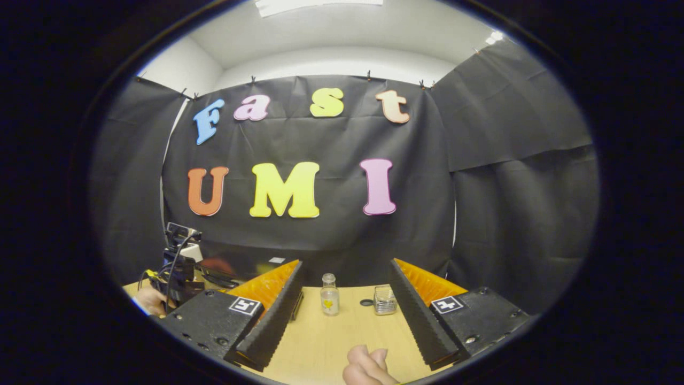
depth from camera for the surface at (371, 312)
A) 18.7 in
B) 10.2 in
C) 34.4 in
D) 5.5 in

A) 18.7 in

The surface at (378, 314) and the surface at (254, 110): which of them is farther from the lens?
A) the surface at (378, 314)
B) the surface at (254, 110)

B) the surface at (254, 110)

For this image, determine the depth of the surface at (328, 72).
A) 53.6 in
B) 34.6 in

B) 34.6 in

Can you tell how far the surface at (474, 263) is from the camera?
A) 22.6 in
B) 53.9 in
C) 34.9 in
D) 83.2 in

A) 22.6 in

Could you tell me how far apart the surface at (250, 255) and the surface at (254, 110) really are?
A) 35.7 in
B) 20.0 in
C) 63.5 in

A) 35.7 in

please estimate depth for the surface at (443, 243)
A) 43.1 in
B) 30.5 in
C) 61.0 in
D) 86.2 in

B) 30.5 in

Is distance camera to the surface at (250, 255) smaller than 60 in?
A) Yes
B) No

A) Yes

